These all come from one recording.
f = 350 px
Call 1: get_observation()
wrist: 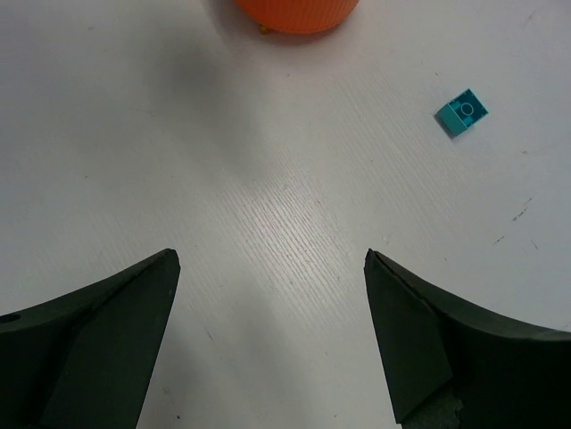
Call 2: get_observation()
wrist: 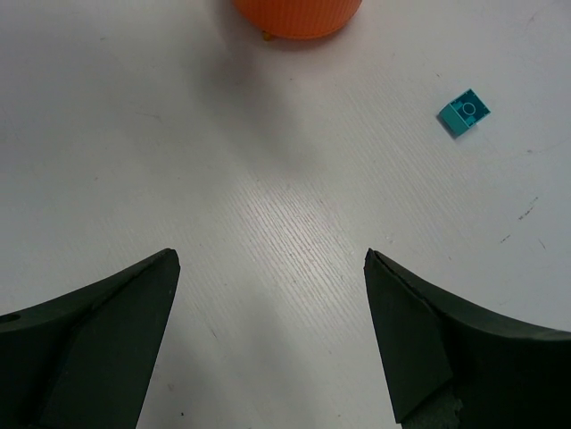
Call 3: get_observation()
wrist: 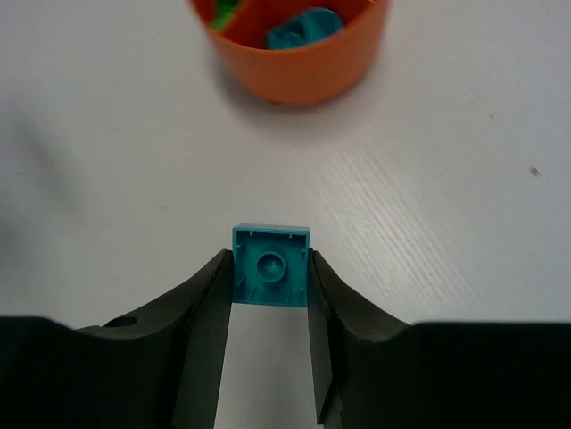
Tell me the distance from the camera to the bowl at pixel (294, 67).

9.4 inches.

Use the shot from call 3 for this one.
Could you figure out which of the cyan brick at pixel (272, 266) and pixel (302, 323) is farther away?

I'd go with pixel (302, 323).

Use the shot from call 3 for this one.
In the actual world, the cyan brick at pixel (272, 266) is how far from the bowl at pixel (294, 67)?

My estimate is 6.1 inches.

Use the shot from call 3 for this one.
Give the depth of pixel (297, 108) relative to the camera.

Approximately 12.4 inches.

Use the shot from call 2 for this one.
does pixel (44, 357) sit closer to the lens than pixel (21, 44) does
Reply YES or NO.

YES

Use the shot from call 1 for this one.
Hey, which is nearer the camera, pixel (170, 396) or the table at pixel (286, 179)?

Pixel (170, 396) is nearer the lens.

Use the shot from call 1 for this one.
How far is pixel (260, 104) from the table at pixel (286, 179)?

Best guess: 3.0 inches.

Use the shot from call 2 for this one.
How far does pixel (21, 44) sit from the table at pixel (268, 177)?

Just about 10.6 inches.

